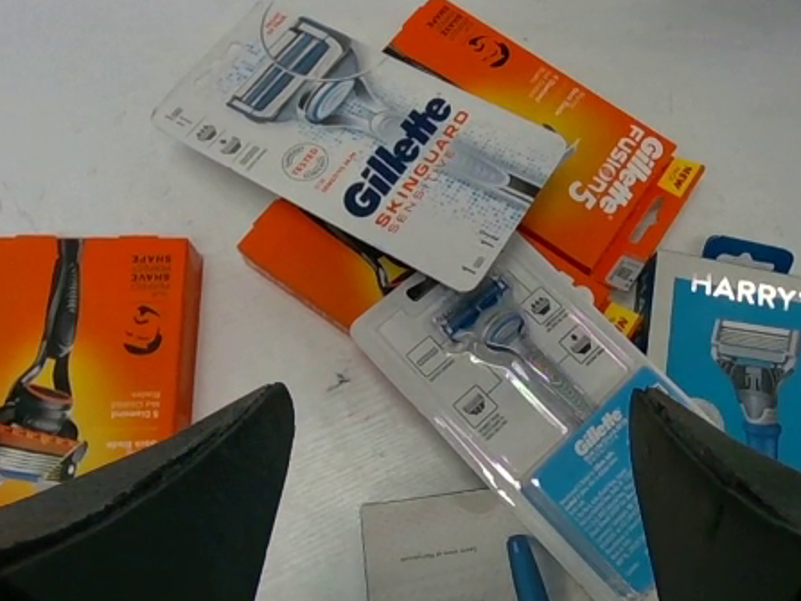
If you guide a person sharing the camera's view toward the orange box near (78, 381) by clock directions, with 12 straight ahead, is it closer to 9 o'clock or 3 o'clock?
9 o'clock.
Would a gripper nudging the orange box near (78, 381) straight to the image's closest side edge push it right or left?
Left.
